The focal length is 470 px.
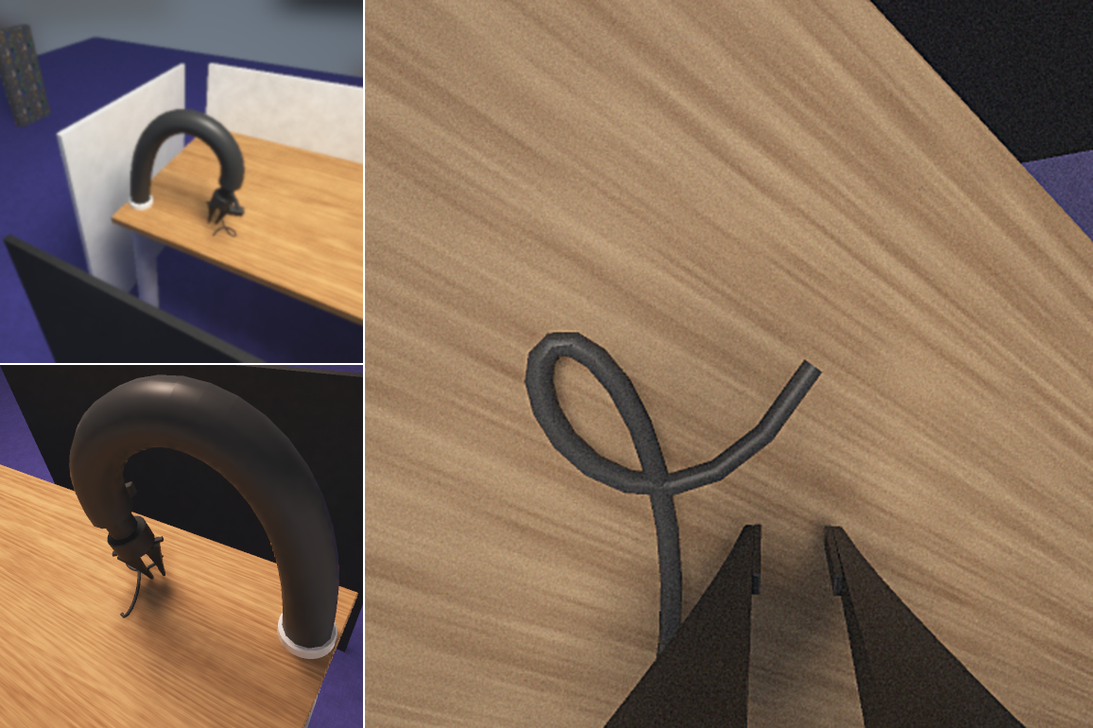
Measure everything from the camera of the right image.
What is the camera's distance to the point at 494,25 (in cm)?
10.6

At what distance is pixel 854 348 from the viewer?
0.142m

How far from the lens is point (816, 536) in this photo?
0.518 feet

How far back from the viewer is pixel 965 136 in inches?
5.19

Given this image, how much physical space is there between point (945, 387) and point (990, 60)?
632mm

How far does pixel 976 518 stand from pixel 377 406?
19.3 cm

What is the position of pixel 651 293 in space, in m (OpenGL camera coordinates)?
(-0.021, 0.019, -0.127)

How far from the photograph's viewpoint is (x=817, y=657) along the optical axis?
0.565ft

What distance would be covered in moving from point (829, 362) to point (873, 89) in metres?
0.077

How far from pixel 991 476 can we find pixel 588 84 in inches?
7.01

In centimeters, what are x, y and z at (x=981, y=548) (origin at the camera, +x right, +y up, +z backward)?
(9.9, -7.2, -17.5)

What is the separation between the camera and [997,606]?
185 mm

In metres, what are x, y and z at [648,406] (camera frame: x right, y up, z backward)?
(-0.023, -0.012, -0.135)

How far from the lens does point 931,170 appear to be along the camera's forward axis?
0.133 metres

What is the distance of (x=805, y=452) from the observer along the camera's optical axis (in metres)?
0.149

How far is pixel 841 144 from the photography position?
0.414 ft
